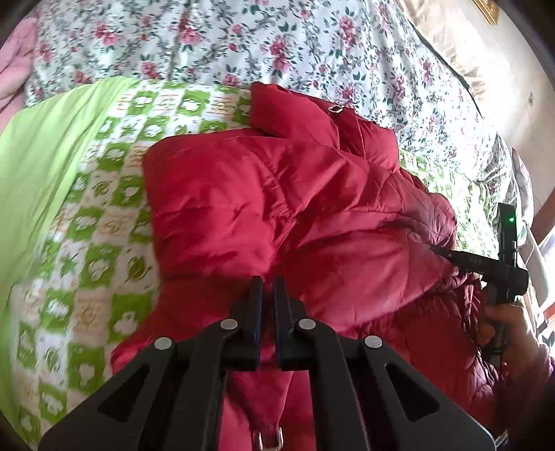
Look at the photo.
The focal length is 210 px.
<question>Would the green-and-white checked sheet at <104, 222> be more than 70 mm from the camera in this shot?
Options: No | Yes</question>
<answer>Yes</answer>
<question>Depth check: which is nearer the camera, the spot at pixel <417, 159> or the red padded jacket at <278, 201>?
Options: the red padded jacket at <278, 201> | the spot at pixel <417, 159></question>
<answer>the red padded jacket at <278, 201></answer>
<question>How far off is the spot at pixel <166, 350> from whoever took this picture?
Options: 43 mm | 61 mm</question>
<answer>61 mm</answer>
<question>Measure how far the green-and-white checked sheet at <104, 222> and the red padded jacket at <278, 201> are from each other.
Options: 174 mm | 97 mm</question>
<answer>174 mm</answer>
